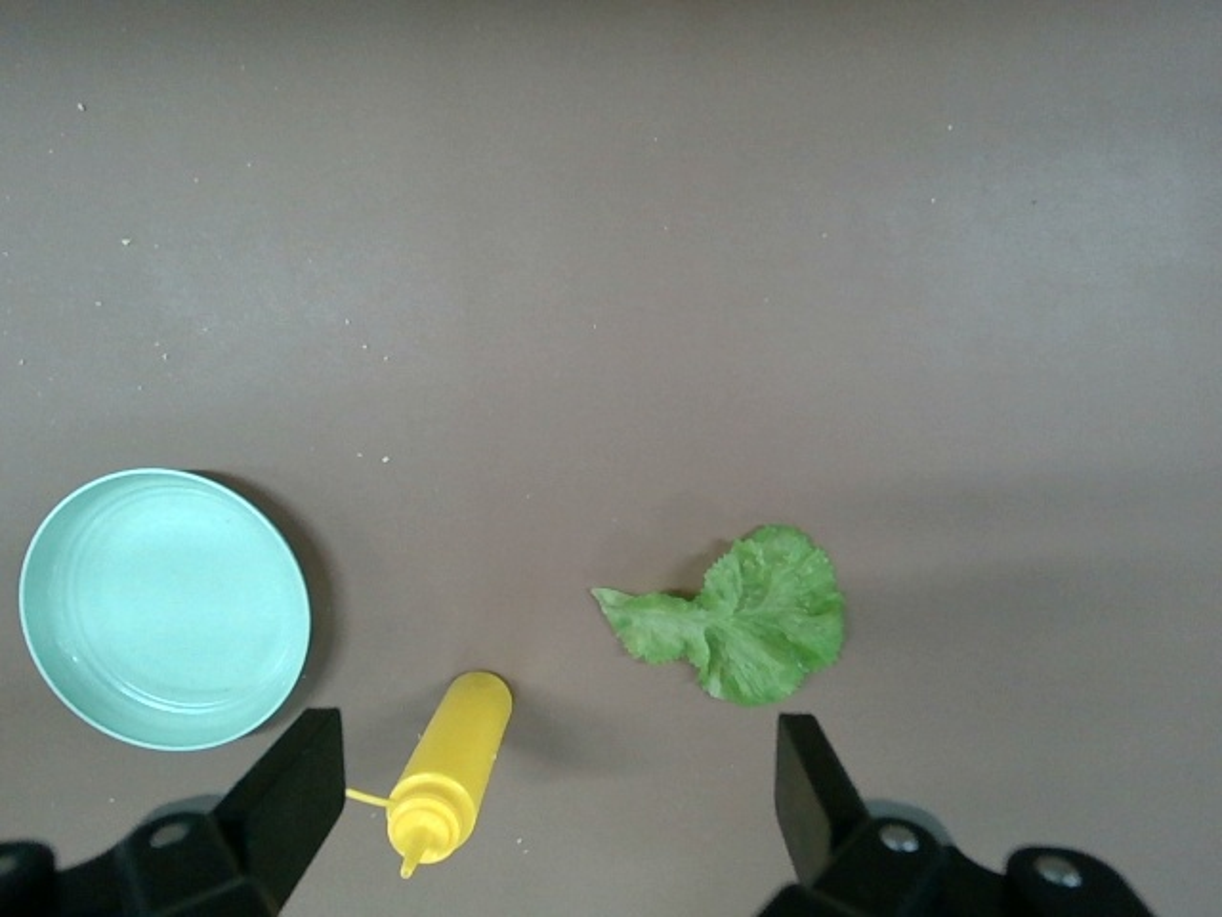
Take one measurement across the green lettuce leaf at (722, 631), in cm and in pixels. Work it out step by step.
Real span ≈ 14.2 cm
Edge pixels: (644, 660), (837, 589)
Span in pixels = √((837 − 644)² + (660 − 589)²) = 206 px
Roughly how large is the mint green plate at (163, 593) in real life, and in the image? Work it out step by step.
Real span ≈ 19.7 cm
Edge pixels: (21, 610), (308, 610)
Span in pixels = 308 − 21 = 287 px
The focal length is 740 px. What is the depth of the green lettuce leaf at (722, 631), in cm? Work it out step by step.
Distance = focal length × real span / span in pixels = 740 × 14.2 / 206 = 51.0 cm
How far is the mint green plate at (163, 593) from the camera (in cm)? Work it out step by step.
Distance = focal length × real span / span in pixels = 740 × 19.7 / 287 = 50.8 cm
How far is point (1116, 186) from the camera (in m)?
0.473
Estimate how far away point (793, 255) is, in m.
0.483
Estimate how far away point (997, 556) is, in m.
0.506
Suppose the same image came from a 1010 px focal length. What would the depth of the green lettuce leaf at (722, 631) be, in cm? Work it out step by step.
Distance = focal length × real span / span in pixels = 1010 × 14.2 / 206 = 69.6 cm
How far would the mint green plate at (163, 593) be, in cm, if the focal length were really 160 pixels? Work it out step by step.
Distance = focal length × real span / span in pixels = 160 × 19.7 / 287 = 11.0 cm
